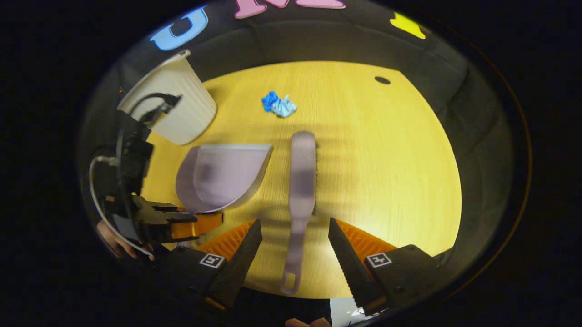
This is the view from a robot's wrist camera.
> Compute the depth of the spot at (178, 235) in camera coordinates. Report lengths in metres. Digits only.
0.122
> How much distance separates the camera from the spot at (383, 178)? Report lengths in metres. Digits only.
0.209
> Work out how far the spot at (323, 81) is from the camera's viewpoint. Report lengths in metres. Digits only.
0.313
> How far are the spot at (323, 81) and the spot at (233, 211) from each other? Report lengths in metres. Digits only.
0.395
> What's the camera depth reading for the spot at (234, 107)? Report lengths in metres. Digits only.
0.330
